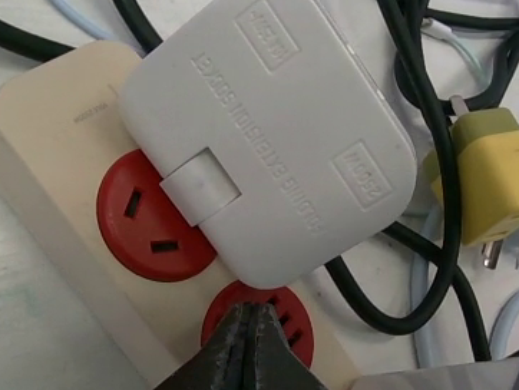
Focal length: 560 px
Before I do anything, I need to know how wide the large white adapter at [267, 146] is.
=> Roughly 0.056 metres
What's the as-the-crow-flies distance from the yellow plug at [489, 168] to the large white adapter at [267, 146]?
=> Roughly 0.118 metres
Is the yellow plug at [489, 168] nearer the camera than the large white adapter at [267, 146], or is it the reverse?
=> The large white adapter
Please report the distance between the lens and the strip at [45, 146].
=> Roughly 0.135 metres
